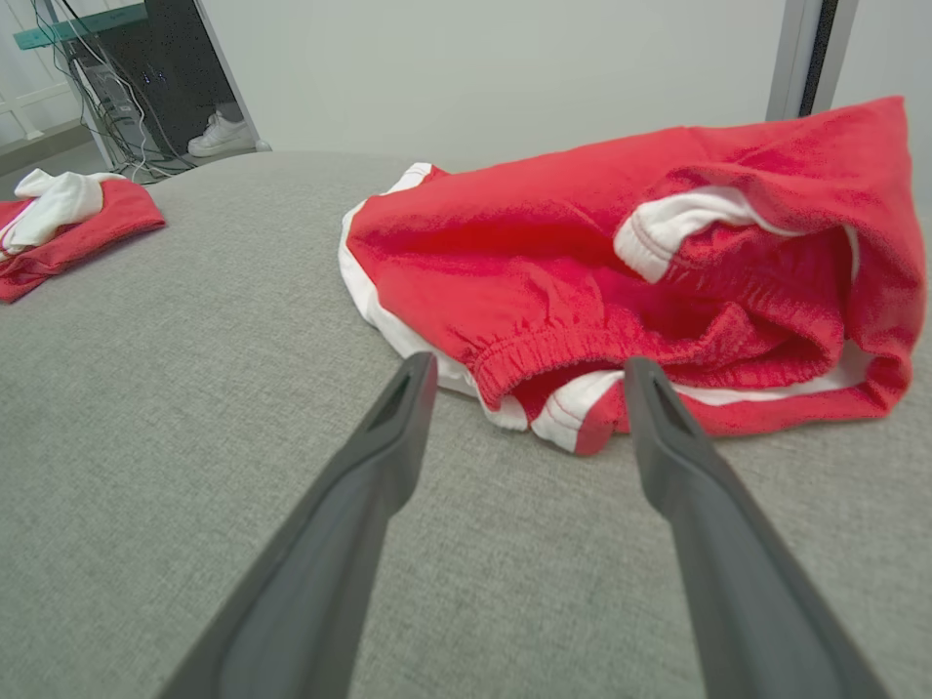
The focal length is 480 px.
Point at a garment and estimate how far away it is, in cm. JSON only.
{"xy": [597, 260], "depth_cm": 20.2}
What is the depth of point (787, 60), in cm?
50.1
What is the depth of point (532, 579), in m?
0.136
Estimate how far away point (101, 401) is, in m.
0.215
